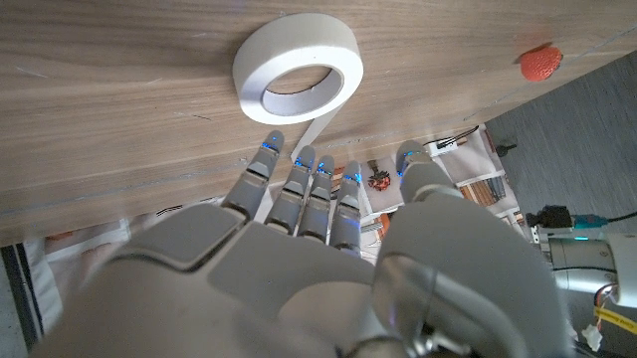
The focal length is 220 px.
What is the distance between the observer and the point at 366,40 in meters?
0.200

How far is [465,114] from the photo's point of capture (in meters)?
0.594

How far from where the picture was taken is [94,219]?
0.496 metres

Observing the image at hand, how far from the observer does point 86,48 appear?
135mm

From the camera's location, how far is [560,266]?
0.862ft

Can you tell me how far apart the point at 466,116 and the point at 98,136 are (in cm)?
75.6

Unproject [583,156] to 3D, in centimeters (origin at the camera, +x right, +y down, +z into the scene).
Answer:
(167.4, -18.0, 142.0)

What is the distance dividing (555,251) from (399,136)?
397 mm

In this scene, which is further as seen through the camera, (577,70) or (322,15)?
(577,70)

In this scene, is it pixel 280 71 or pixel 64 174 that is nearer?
pixel 280 71

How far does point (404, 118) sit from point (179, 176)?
1.475ft

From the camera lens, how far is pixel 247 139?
0.331 m

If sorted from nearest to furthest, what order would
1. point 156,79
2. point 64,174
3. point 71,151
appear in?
1. point 156,79
2. point 71,151
3. point 64,174

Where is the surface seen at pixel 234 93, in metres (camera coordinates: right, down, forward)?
(-0.087, -0.085, 0.219)

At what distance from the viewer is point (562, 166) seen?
1514 millimetres

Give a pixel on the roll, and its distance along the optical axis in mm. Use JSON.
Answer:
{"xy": [299, 65], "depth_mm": 166}

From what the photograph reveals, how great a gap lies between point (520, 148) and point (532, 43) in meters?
1.851

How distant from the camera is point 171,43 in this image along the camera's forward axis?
0.485 ft
